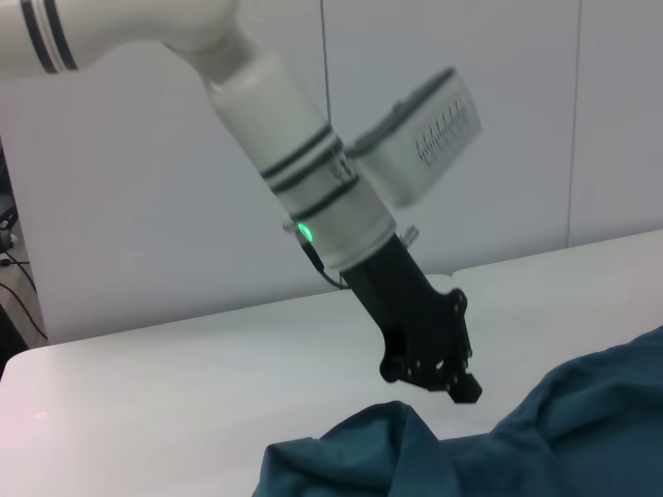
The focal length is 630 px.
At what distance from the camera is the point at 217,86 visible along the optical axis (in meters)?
0.406

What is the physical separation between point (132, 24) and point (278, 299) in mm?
558

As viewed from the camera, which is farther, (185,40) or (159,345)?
(159,345)

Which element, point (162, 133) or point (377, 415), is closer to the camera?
point (377, 415)

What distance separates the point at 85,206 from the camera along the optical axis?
772 millimetres

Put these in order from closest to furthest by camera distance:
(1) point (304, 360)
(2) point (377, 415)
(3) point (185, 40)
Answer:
(3) point (185, 40), (2) point (377, 415), (1) point (304, 360)

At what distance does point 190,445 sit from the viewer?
0.571m

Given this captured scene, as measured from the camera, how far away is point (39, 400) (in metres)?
0.663

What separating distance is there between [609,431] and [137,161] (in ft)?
1.933

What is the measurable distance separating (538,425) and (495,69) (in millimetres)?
504

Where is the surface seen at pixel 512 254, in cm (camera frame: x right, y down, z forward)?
(26.9, 0.6, 97.3)

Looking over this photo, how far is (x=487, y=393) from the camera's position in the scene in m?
0.616

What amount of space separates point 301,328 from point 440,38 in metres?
0.416

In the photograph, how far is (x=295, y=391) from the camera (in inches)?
25.35

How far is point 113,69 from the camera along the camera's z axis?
2.388 ft

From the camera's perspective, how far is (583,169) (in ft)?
3.131

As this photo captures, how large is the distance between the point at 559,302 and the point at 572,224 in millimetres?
230

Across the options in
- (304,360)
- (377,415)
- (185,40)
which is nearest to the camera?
(185,40)

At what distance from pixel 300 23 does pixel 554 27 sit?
35.4cm

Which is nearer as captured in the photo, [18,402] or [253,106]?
[253,106]

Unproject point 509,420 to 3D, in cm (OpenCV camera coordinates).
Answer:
(15.2, 15.1, 56.0)

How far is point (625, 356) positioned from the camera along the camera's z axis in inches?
25.44

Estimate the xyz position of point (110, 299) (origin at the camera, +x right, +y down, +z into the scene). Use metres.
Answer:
(-0.295, 0.064, 0.819)
